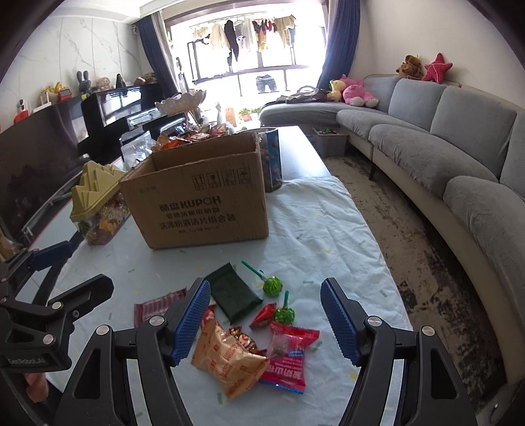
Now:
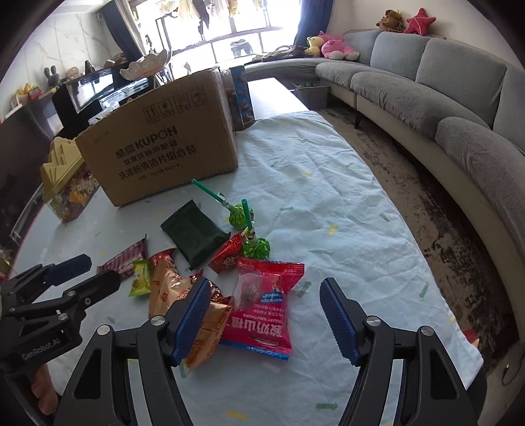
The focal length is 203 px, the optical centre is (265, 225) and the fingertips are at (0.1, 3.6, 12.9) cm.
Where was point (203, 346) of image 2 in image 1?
[243, 383]
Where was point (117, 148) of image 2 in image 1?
[162, 202]
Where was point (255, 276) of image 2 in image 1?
[284, 337]
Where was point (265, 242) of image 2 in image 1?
[292, 312]
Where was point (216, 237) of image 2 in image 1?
[252, 301]
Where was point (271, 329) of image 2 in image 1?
[293, 374]
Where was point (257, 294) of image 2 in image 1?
[286, 351]
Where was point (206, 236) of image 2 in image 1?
[243, 299]
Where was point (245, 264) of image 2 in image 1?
[276, 326]
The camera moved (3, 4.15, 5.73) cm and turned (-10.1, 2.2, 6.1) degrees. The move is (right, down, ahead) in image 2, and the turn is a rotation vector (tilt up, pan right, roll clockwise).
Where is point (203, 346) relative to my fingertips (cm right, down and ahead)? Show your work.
In image 1: (243, 383)
Lens distortion: too large to triangulate
Depth ≈ 11.6 cm
Right of the camera ≈ -4.3 cm
Down from the camera ≈ 8.3 cm
Offset = (right, down, depth) - fingertips = (-4.3, 8.3, 11.6) - (0.1, 3.6, 12.9) = (-4.4, 4.7, -1.3) cm
If I closed now, would that point be between the fingertips? no
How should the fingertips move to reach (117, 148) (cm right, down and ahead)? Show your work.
In image 1: (162, 202)
Lens distortion: too large to triangulate
Depth ≈ 21.0 cm
Right of the camera ≈ -20.6 cm
Down from the camera ≈ -10.8 cm
Offset = (right, down, depth) - fingertips = (-20.6, -10.8, 21.0) - (0.1, 3.6, 12.9) = (-20.7, -14.4, 8.1) cm
If I closed now, would that point be between the fingertips? no
